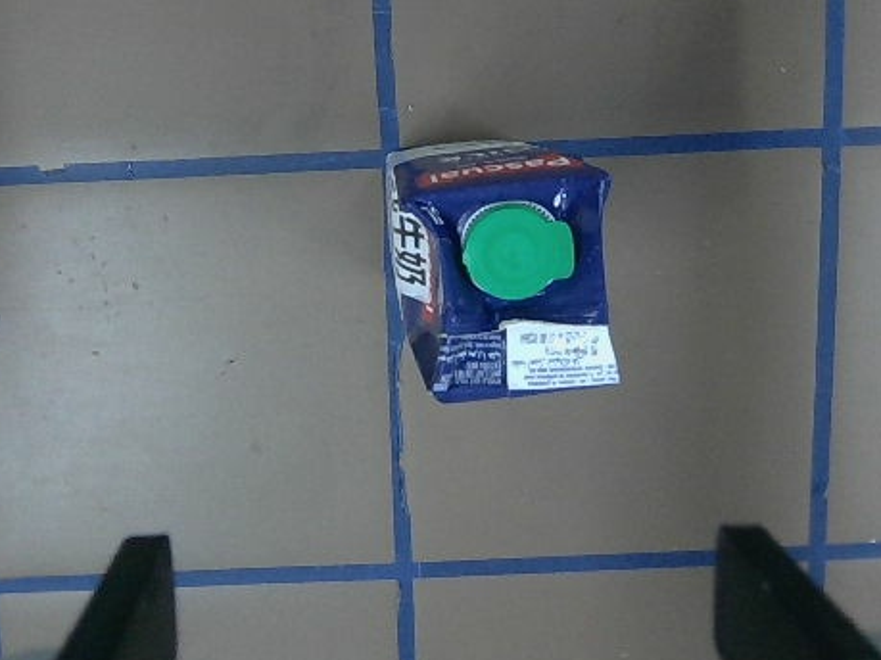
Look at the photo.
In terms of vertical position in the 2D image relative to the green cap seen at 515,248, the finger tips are further down.
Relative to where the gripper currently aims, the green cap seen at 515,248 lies 3.4 cm to the right and 3.6 cm up.
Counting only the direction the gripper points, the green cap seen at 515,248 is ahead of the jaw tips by 13.7 cm.
